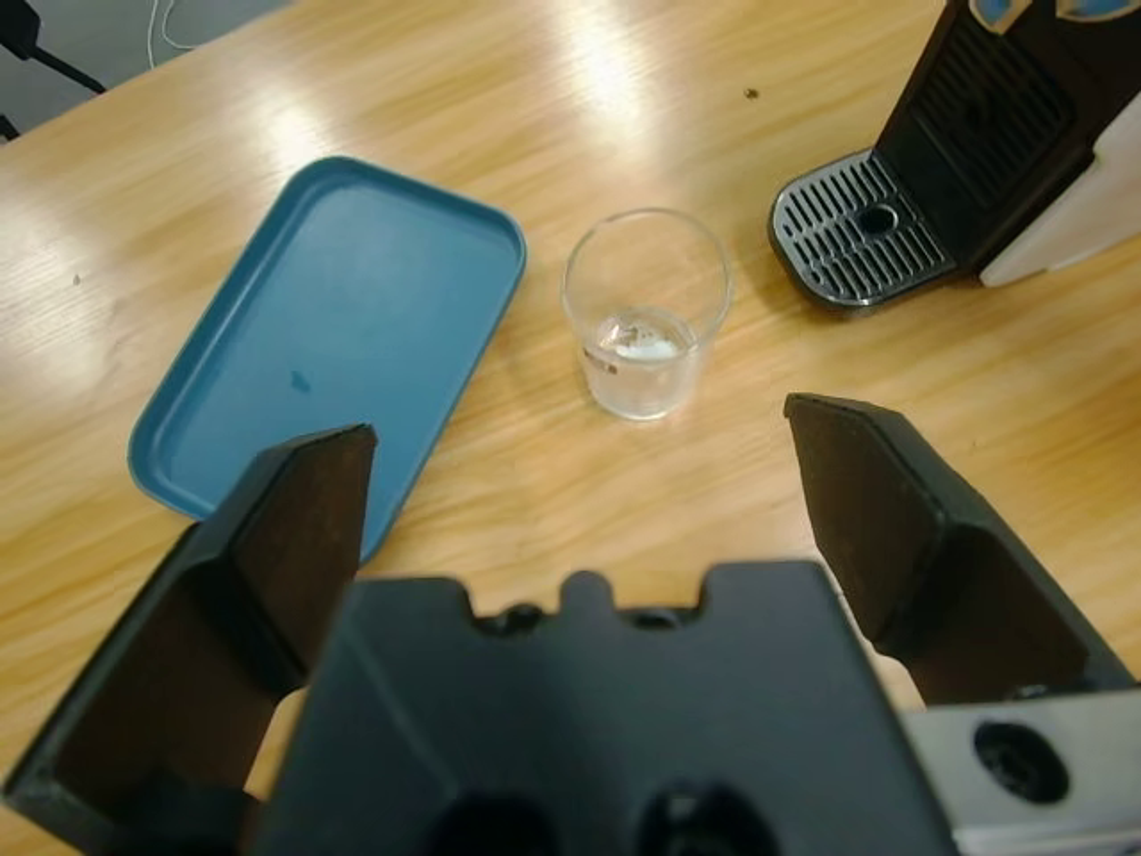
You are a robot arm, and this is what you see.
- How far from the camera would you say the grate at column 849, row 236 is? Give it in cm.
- 28.0 centimeters.
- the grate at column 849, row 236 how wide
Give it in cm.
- 7.3 centimeters.
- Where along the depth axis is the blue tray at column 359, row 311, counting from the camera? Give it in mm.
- 324 millimeters.
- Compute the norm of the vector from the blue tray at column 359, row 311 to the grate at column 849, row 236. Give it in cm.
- 28.3 centimeters.
